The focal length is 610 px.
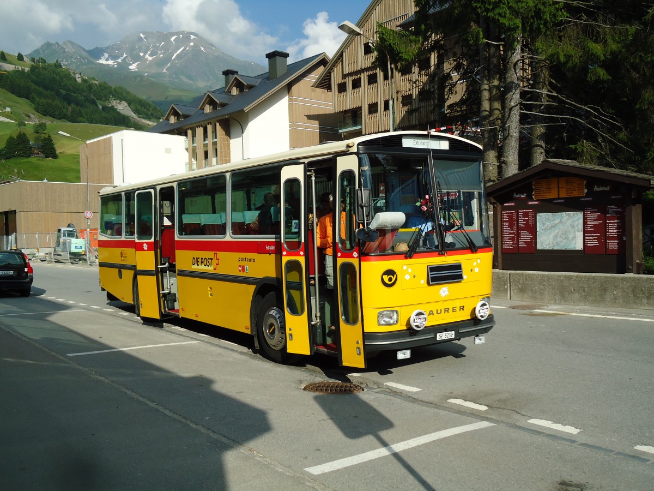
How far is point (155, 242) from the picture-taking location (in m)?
12.2

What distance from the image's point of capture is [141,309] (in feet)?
42.3

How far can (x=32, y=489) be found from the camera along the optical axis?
4.49 m

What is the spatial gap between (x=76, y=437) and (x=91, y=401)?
1248mm

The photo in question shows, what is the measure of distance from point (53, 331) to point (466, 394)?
8.47 m

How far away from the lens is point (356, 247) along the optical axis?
7.12 metres

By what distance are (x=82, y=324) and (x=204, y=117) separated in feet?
183

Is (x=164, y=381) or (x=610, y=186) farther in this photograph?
(x=610, y=186)

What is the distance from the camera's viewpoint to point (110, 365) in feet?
28.9

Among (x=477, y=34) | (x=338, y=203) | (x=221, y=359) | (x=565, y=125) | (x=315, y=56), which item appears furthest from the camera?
(x=315, y=56)

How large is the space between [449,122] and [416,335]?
1834 centimetres

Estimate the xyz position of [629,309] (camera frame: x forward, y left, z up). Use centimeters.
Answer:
(1289, -636, -133)

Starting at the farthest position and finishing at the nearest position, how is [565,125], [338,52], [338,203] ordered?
1. [338,52]
2. [565,125]
3. [338,203]

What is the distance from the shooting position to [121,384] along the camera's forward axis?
7676 millimetres

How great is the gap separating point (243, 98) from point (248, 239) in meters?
56.6

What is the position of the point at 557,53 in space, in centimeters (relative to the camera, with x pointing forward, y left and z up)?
(1759, -662, 549)

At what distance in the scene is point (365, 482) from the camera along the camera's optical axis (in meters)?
4.52

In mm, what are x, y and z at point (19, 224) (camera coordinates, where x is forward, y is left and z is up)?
(66938, 33500, 2289)

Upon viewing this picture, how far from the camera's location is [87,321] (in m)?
13.4

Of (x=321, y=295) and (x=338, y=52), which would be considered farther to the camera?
(x=338, y=52)

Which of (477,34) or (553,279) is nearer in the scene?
(553,279)

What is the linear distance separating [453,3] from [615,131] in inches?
264

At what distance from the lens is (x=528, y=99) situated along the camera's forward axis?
22.7 metres
